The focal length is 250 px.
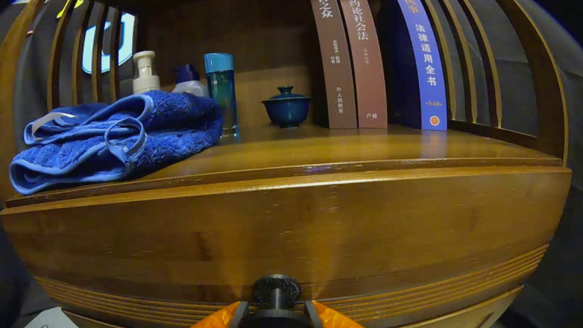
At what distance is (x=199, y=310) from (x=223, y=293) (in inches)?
1.08

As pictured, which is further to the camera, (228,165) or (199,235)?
(228,165)

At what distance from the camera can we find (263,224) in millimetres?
108

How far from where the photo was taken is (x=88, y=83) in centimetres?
26.2

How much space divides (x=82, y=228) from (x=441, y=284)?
0.233 meters

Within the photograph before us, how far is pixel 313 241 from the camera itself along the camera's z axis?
111 millimetres

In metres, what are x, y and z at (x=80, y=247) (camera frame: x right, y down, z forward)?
(-0.140, 0.055, 0.110)

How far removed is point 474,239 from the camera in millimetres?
114

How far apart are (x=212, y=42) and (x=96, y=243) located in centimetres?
45.4

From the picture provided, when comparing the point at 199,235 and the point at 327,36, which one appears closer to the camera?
the point at 199,235

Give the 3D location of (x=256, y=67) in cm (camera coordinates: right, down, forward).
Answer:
(-6.2, -21.3, 43.5)

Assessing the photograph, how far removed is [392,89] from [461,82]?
0.118 m

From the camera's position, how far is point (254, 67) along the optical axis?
43.5 centimetres

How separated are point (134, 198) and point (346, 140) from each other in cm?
16.3

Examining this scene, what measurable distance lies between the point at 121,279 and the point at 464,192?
21.1cm

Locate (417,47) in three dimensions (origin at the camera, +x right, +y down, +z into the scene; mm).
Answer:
(161, -181, 257)

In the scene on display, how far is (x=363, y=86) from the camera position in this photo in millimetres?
291

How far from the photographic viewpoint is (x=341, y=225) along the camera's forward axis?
0.110 m

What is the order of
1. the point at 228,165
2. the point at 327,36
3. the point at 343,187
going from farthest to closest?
the point at 327,36, the point at 228,165, the point at 343,187

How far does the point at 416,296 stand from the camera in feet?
0.396

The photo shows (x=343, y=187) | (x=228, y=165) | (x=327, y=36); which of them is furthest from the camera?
(x=327, y=36)

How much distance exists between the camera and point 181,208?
106 mm

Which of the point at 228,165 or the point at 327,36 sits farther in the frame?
the point at 327,36
